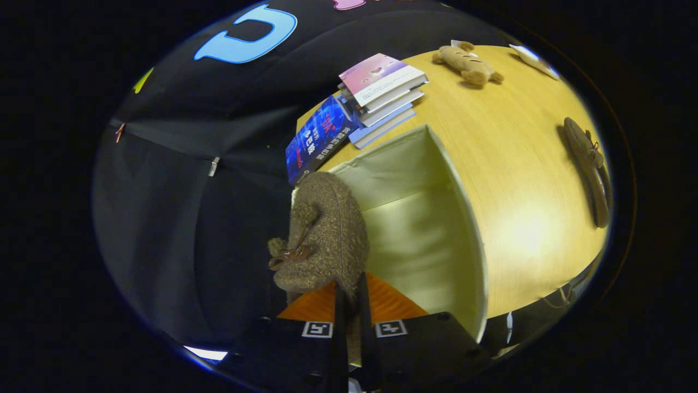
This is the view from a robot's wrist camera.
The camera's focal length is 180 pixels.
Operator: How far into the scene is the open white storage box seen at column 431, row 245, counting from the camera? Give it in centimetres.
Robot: 27.4 centimetres or so.
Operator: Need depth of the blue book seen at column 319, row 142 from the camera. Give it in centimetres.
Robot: Its depth is about 42.1 centimetres.
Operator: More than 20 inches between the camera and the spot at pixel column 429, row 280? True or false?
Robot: False
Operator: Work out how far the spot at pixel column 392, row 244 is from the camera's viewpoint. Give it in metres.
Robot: 0.316 metres or so.
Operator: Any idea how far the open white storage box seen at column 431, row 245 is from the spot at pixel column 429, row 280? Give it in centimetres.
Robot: Looks like 7.2 centimetres.
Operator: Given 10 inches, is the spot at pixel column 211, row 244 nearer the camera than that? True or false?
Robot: False
